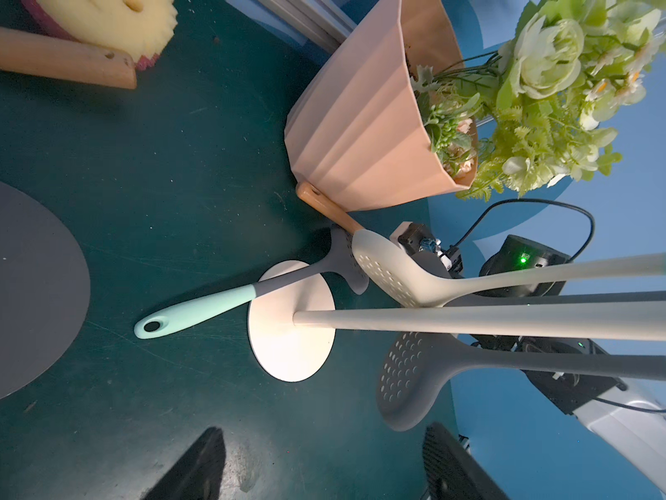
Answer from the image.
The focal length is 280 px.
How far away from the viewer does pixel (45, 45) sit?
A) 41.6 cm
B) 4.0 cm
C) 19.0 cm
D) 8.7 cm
C
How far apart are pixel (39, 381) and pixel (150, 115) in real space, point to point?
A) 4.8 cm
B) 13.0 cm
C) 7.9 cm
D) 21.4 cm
D
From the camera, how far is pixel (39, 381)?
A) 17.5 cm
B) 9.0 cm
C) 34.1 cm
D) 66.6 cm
A
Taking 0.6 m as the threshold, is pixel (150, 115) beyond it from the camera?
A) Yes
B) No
B
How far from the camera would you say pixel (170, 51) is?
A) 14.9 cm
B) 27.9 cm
B
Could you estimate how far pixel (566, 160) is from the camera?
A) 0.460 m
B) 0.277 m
B
